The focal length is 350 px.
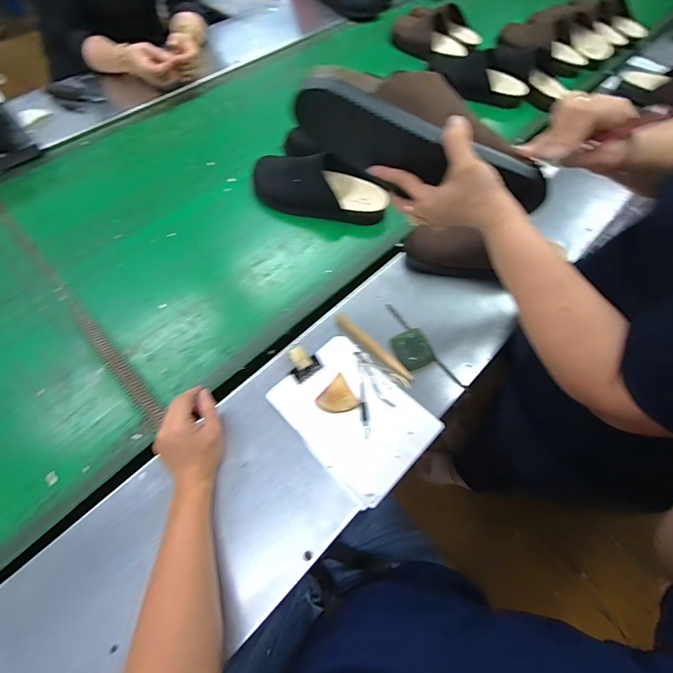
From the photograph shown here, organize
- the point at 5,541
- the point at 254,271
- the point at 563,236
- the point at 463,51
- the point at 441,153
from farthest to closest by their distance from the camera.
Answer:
the point at 463,51 > the point at 563,236 > the point at 254,271 > the point at 5,541 > the point at 441,153

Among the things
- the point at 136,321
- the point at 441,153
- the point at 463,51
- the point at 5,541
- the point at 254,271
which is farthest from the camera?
the point at 463,51

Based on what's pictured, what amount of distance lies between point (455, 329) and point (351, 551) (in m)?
0.383

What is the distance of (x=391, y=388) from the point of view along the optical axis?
1.756ft

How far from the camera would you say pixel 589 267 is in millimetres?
427

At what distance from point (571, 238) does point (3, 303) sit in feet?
3.597

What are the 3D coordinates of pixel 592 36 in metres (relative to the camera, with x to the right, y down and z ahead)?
(0.785, -0.918, 1.082)

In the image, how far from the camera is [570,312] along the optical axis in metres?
0.331

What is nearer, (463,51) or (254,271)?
(254,271)

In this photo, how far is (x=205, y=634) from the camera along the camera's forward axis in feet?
1.098

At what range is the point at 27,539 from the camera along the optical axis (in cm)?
45.1

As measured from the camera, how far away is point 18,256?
67.1cm

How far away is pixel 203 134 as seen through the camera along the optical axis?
2.783 ft

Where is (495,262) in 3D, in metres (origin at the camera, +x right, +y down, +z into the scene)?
(0.169, -0.078, 0.375)

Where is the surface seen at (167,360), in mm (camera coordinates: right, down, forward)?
(-275, 40, 574)

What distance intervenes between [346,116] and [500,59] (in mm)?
944

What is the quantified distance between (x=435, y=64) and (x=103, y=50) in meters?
0.880

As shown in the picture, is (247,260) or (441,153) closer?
(441,153)

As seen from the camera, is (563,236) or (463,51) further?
(463,51)

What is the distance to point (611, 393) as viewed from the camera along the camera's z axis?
12.59 inches

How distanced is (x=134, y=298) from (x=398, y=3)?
1386 millimetres

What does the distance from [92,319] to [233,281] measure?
24.0 centimetres

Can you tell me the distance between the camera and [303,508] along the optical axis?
1.517 ft
